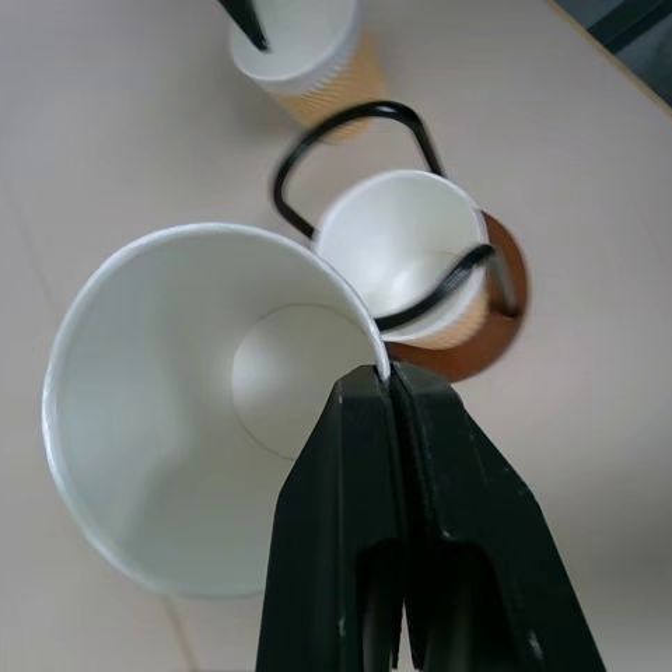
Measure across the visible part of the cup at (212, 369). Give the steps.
Real size ≈ 6.4 cm
Opposite edges: (103, 554), (288, 241)
Apparent size = sqrt((288 - 103)^2 + (554 - 241)^2) = 364 px
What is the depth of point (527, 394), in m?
0.290
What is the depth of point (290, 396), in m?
0.158
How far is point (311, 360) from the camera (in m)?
0.155
